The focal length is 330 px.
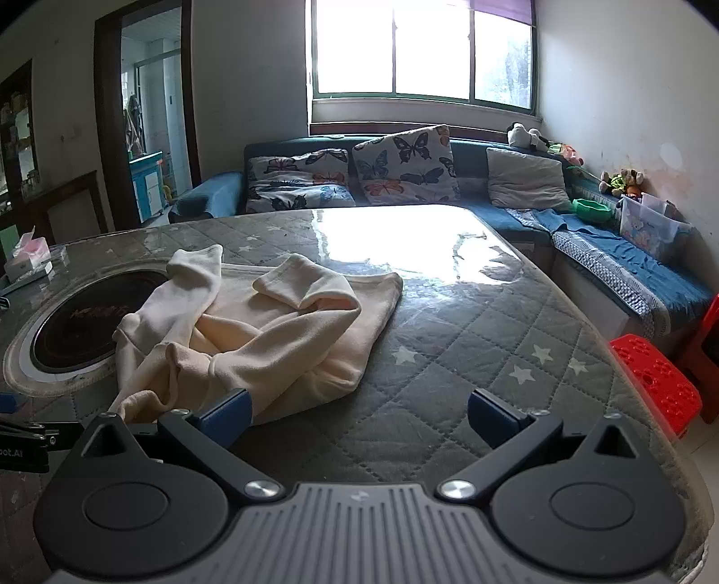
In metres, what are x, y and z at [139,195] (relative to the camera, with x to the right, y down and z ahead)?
(-2.213, -1.164, 2.571)

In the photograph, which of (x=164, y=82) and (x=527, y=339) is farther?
(x=164, y=82)

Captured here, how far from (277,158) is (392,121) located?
1183mm

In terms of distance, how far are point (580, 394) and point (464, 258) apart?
0.854 feet

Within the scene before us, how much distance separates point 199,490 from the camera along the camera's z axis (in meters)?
0.051

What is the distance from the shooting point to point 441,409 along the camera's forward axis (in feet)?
0.747

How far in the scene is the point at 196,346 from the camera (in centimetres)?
24.4

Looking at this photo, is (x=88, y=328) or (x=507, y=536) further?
(x=88, y=328)

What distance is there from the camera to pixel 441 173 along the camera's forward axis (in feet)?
6.160

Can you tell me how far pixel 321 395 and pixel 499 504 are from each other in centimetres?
18.0

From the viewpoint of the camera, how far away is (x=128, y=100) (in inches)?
98.95

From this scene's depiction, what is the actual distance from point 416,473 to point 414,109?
287.2 cm

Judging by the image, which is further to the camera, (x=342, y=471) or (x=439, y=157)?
(x=439, y=157)

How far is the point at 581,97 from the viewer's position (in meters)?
1.767

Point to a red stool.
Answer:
[655, 382]

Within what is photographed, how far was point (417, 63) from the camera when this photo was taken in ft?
7.341

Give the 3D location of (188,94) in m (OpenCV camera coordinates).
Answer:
(-1.171, -1.477, 1.634)

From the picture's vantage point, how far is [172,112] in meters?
3.287
